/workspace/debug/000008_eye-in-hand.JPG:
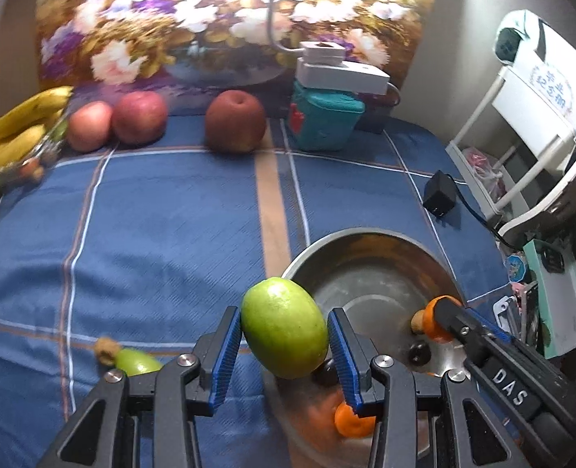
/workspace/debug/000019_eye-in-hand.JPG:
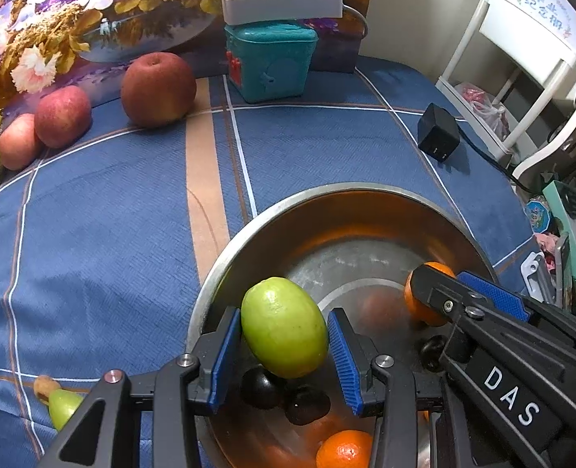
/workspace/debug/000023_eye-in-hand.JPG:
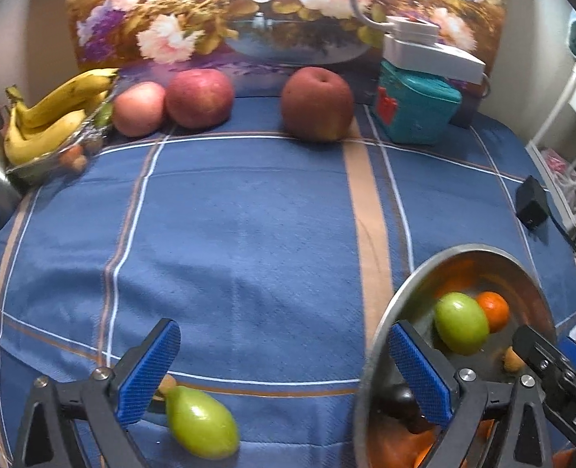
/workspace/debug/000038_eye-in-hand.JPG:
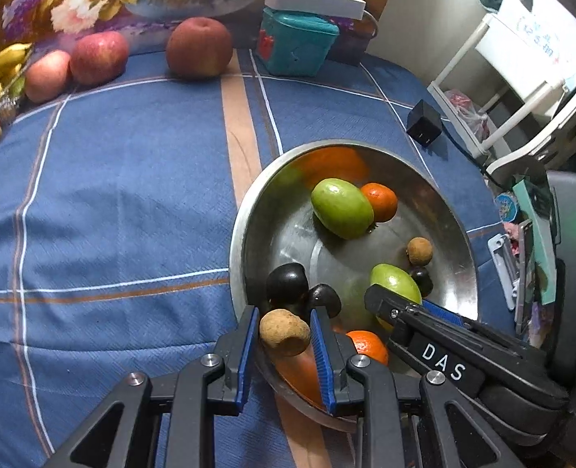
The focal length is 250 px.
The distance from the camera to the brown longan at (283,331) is 10.6 centimetres.
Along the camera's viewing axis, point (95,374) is 10.8 centimetres out.
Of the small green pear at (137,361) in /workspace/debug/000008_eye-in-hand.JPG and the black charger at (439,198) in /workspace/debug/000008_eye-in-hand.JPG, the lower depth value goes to the small green pear.
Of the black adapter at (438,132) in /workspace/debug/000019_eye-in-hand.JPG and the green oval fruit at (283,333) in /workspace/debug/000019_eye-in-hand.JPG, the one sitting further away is the black adapter.
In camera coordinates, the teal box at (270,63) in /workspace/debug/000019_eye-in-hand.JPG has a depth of 19.7 centimetres.
